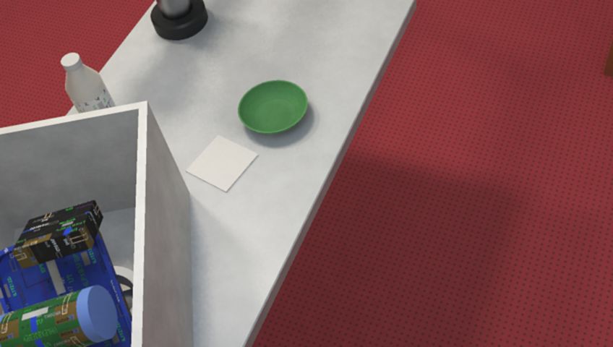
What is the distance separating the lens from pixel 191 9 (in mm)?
1390

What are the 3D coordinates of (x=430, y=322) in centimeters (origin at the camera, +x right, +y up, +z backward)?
(28.1, -33.8, -163.1)

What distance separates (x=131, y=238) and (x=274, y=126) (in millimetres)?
300

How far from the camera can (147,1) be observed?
2.475 m

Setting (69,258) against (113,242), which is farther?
(113,242)

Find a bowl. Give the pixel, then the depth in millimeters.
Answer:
(272, 107), 1249 millimeters

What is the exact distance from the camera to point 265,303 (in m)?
1.031

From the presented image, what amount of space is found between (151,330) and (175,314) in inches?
4.69

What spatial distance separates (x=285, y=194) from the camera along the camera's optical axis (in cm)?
113.9

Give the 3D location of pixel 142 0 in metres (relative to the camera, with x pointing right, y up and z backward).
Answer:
(-0.564, 0.597, -2.484)

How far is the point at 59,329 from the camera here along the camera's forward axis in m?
0.853

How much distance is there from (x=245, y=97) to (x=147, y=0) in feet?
4.580

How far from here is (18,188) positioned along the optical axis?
1089 mm

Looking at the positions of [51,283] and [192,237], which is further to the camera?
[192,237]

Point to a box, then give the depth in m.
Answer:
[58,234], 0.880 m

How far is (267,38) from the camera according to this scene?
1363 millimetres

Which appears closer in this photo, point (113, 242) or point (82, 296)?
point (82, 296)

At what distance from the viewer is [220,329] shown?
39.89 inches

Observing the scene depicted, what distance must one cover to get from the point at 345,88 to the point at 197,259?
1.310ft
